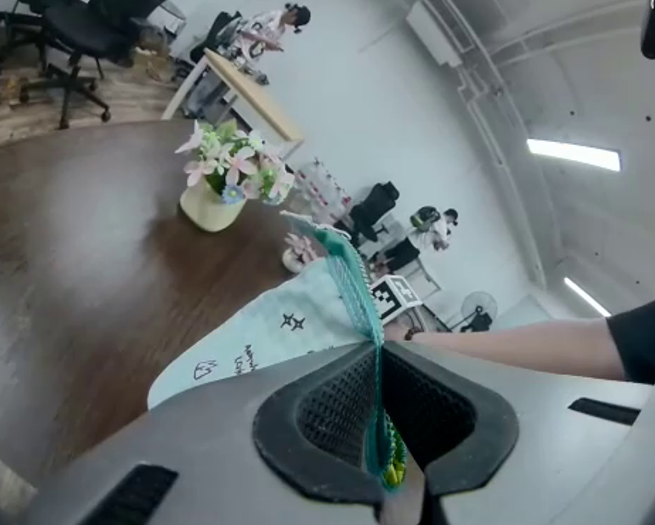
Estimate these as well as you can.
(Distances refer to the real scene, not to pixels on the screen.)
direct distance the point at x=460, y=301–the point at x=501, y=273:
1.27 metres
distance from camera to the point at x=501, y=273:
4.16 metres
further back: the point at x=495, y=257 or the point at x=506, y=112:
the point at x=495, y=257
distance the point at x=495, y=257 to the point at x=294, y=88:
5.25 metres
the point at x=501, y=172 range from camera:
2.72 metres
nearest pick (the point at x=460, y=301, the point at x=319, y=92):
the point at x=319, y=92
